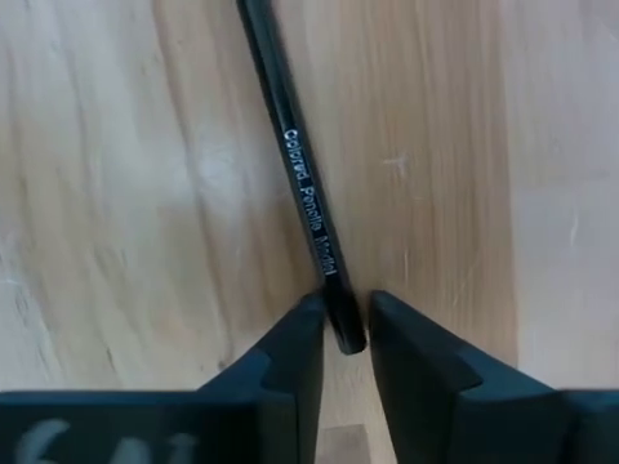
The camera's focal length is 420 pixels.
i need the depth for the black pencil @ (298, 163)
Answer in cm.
About 9.5cm.
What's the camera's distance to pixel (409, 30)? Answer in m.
Close to 0.093m.
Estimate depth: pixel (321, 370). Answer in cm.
8.8cm, roughly.
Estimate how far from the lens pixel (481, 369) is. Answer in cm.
I'd estimate 6.5cm.
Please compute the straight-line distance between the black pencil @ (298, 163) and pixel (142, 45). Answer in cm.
4.4cm
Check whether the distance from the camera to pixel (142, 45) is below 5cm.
nope
